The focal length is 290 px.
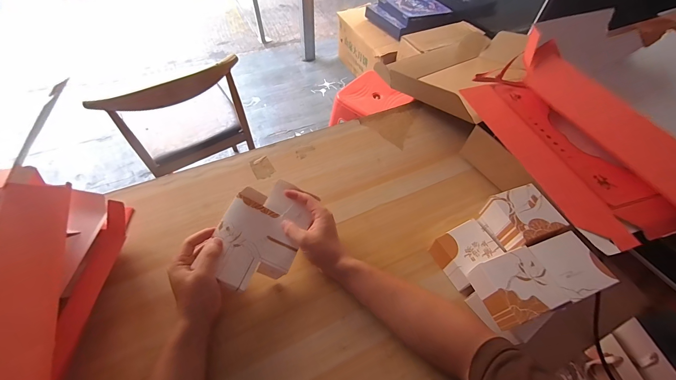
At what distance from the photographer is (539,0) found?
1.445 m

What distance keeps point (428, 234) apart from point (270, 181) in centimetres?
33.5

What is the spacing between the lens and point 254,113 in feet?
6.007

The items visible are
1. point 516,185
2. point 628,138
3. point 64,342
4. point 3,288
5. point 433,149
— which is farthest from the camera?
point 433,149

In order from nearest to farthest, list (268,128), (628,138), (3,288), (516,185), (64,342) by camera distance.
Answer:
(3,288)
(64,342)
(628,138)
(516,185)
(268,128)

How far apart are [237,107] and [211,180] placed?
0.549 meters

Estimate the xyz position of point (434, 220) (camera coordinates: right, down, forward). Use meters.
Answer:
(0.185, 0.059, 0.554)

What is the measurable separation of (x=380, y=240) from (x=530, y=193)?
10.47 inches

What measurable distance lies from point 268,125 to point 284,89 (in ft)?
1.313

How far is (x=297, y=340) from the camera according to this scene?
44.1cm

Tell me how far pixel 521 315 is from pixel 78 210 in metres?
0.681

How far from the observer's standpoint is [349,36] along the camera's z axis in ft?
6.449

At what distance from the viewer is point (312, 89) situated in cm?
200.1

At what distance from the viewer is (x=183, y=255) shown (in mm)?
431

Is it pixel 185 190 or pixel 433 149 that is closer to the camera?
pixel 185 190

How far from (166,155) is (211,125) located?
0.660 ft

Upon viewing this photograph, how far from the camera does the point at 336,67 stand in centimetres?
217.0

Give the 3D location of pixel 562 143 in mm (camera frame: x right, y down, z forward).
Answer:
(426, -88, 546)

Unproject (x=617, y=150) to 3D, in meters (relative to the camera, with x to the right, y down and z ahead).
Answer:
(0.470, -0.066, 0.485)

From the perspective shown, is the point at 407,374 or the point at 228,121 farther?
the point at 228,121

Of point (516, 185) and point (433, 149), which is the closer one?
point (516, 185)

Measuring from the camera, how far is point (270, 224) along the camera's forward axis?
0.488m

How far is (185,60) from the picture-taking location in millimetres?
2164
